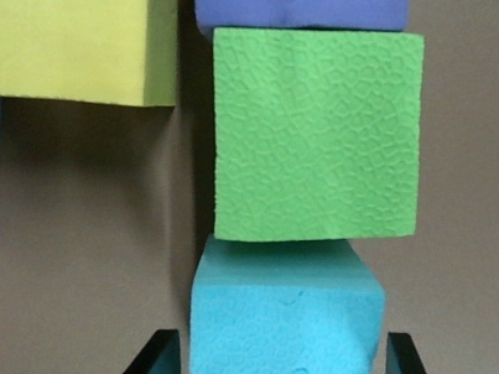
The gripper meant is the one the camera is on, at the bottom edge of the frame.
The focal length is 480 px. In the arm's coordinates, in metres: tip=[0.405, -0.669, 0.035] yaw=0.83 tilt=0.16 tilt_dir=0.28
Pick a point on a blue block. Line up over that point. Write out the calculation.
Blue block: at (284, 351)
Where the gripper would land: (283, 367)
Gap right in the image ≈ -0.001 m
Gap up in the image ≈ 0.021 m
Image right, in the arm's axes = (cos(yaw), sin(yaw)) = (cos(0.83), sin(0.83)) = (0.675, 0.738)
Image up, in the arm's axes = (-sin(yaw), cos(yaw)) = (-0.738, 0.675)
Move = gap right × image right + gap up × image up = -0.001 × (0.675, 0.738) + 0.021 × (-0.738, 0.675) = (-0.016, 0.013) m
Target = tip + move = (0.405, -0.669) + (-0.016, 0.013) = (0.389, -0.656) m
Length of the move = √((-0.016)² + 0.013²) = 0.021 m
Already lined up (within 0.02 m)? 0.021 ≥ 0.02, so no
